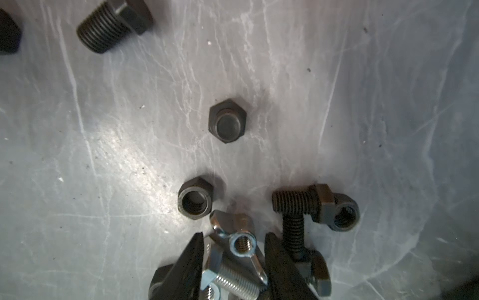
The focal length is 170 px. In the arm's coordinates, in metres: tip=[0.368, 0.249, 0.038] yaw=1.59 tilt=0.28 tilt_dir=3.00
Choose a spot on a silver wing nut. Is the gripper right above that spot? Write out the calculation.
Silver wing nut: pixel (239, 242)
Going straight down, the gripper lands at: (232, 233)
Error right in the picture ≈ 0.006 m
Error up in the picture ≈ -0.008 m
Picture right, in the arm's axes = (cos(yaw), sin(yaw)) = (cos(1.59), sin(1.59)) = (-0.019, 1.000)
Picture up, in the arm's axes = (-sin(yaw), cos(yaw)) = (-1.000, -0.019)
Move = error right · picture right + error up · picture up = 0.006 · (-0.019, 1.000) + (-0.008) · (-1.000, -0.019) = (0.008, 0.006) m
New position = tip + move = (0.368, 0.249) + (0.008, 0.006) = (0.376, 0.255) m
Distance to move = √(0.008² + 0.006²) = 0.010 m
Lined up (within 0.02 m)? 0.010 < 0.02, so yes
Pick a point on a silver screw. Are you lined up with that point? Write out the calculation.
Silver screw: pixel (236, 283)
Going straight down, the gripper lands at: (232, 233)
Error right in the picture ≈ 0.003 m
Error up in the picture ≈ -0.035 m
Picture right, in the arm's axes = (cos(yaw), sin(yaw)) = (cos(1.59), sin(1.59)) = (-0.019, 1.000)
Picture up, in the arm's axes = (-sin(yaw), cos(yaw)) = (-1.000, -0.019)
Move = error right · picture right + error up · picture up = 0.003 · (-0.019, 1.000) + (-0.035) · (-1.000, -0.019) = (0.035, 0.004) m
New position = tip + move = (0.368, 0.249) + (0.035, 0.004) = (0.403, 0.253) m
Distance to move = √(0.035² + 0.004²) = 0.035 m
Lined up (within 0.02 m)? 0.035 ≥ 0.02, so no
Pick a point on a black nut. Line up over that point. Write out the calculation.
Black nut: pixel (195, 200)
Going straight down, the gripper lands at: (232, 233)
Error right in the picture ≈ -0.022 m
Error up in the picture ≈ 0.016 m
Picture right, in the arm's axes = (cos(yaw), sin(yaw)) = (cos(1.59), sin(1.59)) = (-0.019, 1.000)
Picture up, in the arm's axes = (-sin(yaw), cos(yaw)) = (-1.000, -0.019)
Move = error right · picture right + error up · picture up = -0.022 · (-0.019, 1.000) + 0.016 · (-1.000, -0.019) = (-0.016, -0.022) m
New position = tip + move = (0.368, 0.249) + (-0.016, -0.022) = (0.352, 0.227) m
Distance to move = √((-0.016)² + (-0.022)²) = 0.027 m
Lined up before moving (within 0.02 m)? 0.027 ≥ 0.02, so no
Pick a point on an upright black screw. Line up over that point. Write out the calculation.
Upright black screw: pixel (227, 120)
Going straight down, the gripper lands at: (232, 233)
Error right in the picture ≈ -0.002 m
Error up in the picture ≈ 0.064 m
Picture right, in the arm's axes = (cos(yaw), sin(yaw)) = (cos(1.59), sin(1.59)) = (-0.019, 1.000)
Picture up, in the arm's axes = (-sin(yaw), cos(yaw)) = (-1.000, -0.019)
Move = error right · picture right + error up · picture up = -0.002 · (-0.019, 1.000) + 0.064 · (-1.000, -0.019) = (-0.064, -0.003) m
New position = tip + move = (0.368, 0.249) + (-0.064, -0.003) = (0.304, 0.246) m
Distance to move = √((-0.064)² + (-0.003)²) = 0.064 m
Lined up before moving (within 0.02 m)? 0.064 ≥ 0.02, so no
